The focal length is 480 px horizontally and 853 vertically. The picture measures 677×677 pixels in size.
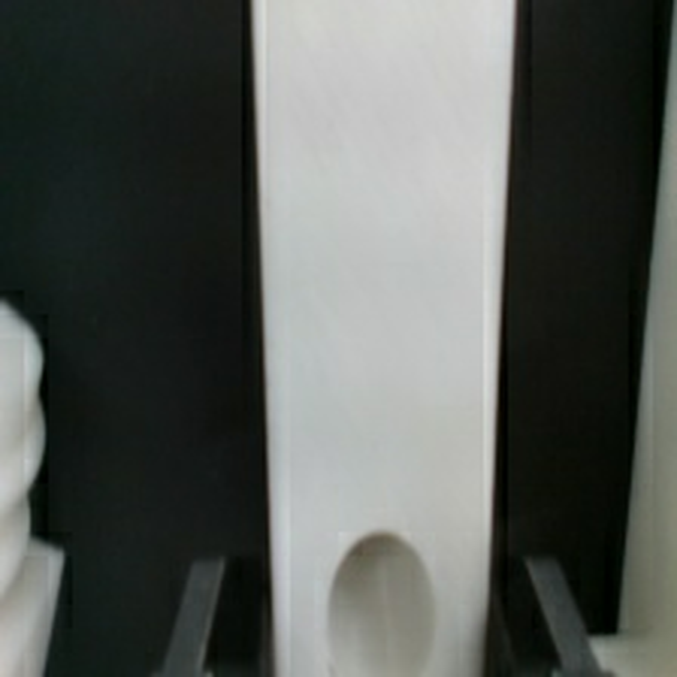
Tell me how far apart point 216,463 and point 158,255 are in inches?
1.01

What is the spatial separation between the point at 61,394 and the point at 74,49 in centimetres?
3.6

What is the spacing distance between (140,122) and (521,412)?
8.1 centimetres

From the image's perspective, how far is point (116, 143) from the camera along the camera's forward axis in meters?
0.085

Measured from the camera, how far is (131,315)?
9.0 centimetres

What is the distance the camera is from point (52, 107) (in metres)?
0.084

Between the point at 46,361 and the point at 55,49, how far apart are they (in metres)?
0.032

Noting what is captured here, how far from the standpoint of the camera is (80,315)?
0.089 m

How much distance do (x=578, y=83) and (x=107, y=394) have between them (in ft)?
0.318

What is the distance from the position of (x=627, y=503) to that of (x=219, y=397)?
0.295 ft

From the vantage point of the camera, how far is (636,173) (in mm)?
96

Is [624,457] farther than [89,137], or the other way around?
[624,457]

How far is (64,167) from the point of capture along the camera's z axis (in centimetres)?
8.5

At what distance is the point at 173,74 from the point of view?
0.277 ft

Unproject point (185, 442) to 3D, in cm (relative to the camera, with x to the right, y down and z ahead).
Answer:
(-3.1, 1.2, 9.5)

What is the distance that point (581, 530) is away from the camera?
0.107 metres

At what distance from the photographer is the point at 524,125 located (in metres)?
0.092

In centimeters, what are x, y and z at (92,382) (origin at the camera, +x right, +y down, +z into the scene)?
(-4.8, 0.5, 9.1)

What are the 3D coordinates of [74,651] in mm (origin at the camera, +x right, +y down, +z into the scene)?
(-56, 37, 100)
